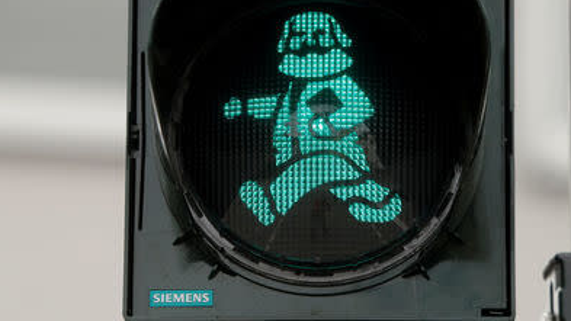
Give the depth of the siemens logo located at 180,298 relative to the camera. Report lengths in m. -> I'd estimate 1.200 m.
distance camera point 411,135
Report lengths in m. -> 1.190 m from the camera.
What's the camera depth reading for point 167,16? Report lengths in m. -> Close to 1.186 m.
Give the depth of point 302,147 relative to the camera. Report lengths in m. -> Maybe 1.190 m.
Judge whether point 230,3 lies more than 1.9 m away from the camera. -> no
